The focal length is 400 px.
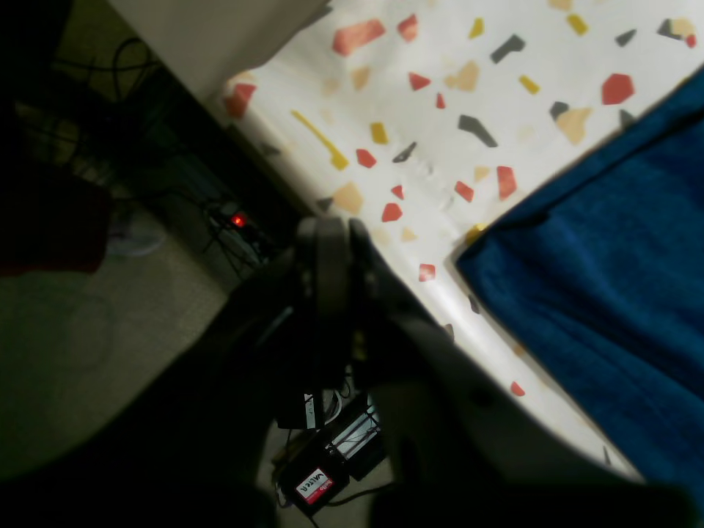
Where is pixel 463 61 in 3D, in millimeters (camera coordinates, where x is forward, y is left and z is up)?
(170, -46, 84)

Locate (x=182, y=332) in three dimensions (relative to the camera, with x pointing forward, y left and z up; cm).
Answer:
(97.5, 42.8, -17.3)

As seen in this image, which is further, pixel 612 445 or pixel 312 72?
pixel 612 445

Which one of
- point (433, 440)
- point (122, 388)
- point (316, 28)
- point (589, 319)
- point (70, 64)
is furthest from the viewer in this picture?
point (122, 388)

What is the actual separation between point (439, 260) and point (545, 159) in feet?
0.217

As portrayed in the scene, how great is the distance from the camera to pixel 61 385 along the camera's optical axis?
965 mm

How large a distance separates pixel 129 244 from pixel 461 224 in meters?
0.935

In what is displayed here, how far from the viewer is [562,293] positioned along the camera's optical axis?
0.178 m

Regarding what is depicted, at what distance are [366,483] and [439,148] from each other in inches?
39.59

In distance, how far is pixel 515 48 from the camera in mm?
172

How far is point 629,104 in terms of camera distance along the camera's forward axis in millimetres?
179

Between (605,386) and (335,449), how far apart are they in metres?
0.884

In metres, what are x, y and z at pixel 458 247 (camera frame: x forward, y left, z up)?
(0.176, -0.046, 0.007)

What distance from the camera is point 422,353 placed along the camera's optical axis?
0.238 ft

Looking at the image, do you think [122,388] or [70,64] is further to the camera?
[122,388]

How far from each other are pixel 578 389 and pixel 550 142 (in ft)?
0.356

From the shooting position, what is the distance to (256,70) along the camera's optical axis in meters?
0.153

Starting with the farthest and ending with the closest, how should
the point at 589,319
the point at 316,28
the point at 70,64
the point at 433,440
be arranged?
the point at 70,64 → the point at 589,319 → the point at 316,28 → the point at 433,440

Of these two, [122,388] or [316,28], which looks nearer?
[316,28]

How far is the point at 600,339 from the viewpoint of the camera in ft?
0.587

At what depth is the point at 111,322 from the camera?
3.166ft

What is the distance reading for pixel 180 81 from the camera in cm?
16.8

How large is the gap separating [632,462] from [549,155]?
0.469 feet
